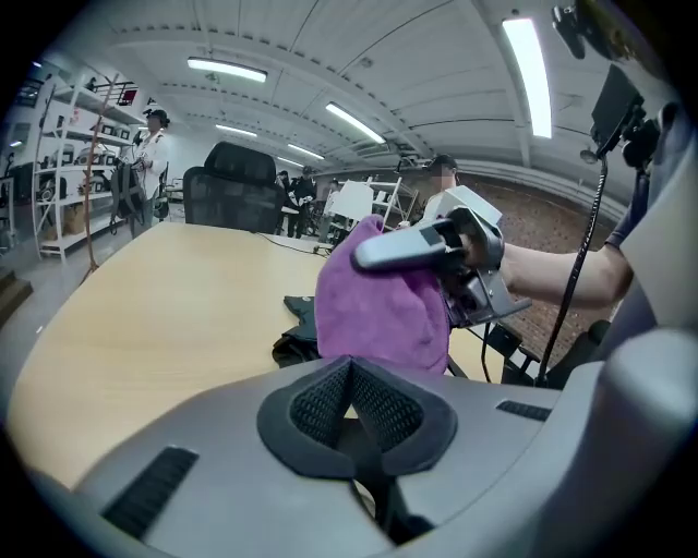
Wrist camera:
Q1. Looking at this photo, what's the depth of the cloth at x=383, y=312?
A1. 12.0 centimeters.

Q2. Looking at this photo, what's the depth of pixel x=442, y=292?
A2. 13.6 centimeters.

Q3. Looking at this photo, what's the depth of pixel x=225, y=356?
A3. 17.2 centimeters.

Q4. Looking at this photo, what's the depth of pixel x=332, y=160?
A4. 456.4 centimeters.

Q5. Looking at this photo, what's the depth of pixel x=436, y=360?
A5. 11.2 centimeters.

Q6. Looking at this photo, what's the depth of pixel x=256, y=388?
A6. 6.3 centimeters.

